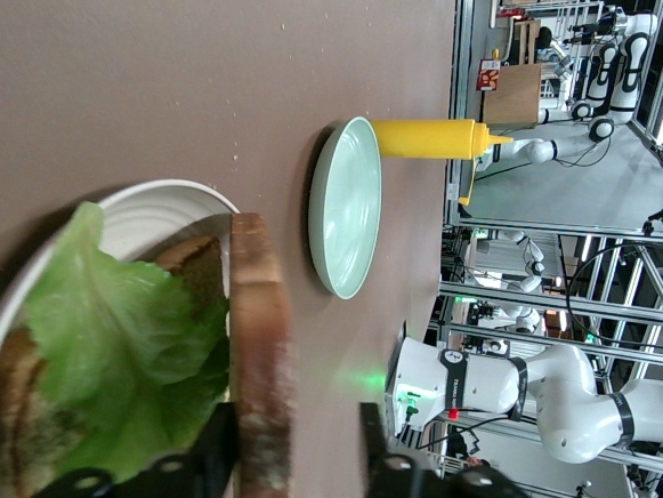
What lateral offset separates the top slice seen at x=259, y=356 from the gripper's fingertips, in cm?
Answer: It comes to 1.1 cm left.
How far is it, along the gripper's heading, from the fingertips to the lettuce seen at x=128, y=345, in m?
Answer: About 0.023 m along the axis.
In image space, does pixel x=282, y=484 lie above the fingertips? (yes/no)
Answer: No.
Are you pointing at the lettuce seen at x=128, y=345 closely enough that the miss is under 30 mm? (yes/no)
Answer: No
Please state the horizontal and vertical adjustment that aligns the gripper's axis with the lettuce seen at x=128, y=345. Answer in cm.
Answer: You'd move 7.3 cm left and 2.4 cm up.
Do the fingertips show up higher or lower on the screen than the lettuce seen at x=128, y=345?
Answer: In the image, the fingertips appear lower than the lettuce seen at x=128, y=345.
